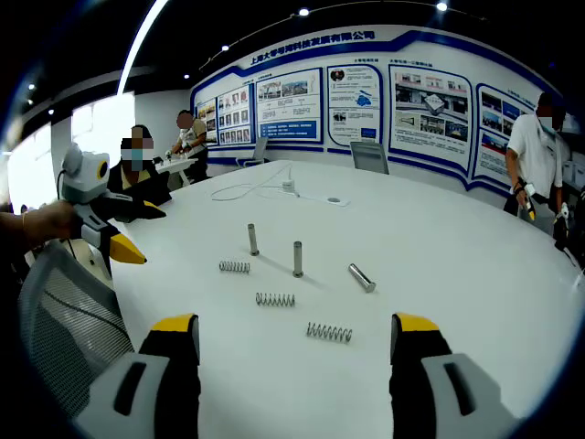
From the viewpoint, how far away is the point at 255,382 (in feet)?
0.467

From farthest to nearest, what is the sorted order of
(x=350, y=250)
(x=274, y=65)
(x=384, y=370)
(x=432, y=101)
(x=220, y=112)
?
(x=220, y=112)
(x=274, y=65)
(x=432, y=101)
(x=350, y=250)
(x=384, y=370)

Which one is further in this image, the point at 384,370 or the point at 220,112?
the point at 220,112

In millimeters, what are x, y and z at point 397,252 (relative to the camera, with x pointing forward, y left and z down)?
(338, -198, 53)

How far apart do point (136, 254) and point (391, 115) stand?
2.318 m

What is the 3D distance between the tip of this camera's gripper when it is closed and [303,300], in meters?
0.130

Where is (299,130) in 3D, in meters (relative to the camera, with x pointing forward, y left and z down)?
(2.441, -0.047, -1.330)

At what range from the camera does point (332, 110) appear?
2.049 m

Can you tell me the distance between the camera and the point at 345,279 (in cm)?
28.3

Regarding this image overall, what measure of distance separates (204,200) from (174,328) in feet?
2.028

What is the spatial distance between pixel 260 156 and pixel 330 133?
3.618 feet

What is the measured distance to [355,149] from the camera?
139.3cm

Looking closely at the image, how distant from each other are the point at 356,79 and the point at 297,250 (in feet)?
7.717

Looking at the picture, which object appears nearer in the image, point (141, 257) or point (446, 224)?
point (141, 257)

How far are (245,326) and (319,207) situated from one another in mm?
403

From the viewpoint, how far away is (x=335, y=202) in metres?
0.576

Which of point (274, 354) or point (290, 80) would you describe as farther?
point (290, 80)

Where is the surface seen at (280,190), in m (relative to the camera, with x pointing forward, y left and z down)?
(0.684, 0.057, -0.127)

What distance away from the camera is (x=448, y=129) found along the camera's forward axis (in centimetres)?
134.6

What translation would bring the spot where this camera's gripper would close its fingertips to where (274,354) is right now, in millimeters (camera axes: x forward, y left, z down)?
(50, 27, 78)

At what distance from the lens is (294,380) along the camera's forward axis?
0.480 feet

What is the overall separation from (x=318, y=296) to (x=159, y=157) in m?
3.603

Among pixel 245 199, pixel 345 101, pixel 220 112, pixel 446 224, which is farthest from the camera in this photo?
pixel 220 112

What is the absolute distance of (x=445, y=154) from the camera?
1491mm

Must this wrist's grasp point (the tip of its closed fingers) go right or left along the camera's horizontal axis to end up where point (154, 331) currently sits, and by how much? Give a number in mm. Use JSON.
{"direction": "left", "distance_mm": 81}

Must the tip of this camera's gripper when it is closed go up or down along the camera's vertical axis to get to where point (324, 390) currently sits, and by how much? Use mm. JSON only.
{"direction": "down", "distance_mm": 98}

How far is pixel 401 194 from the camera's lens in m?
0.668
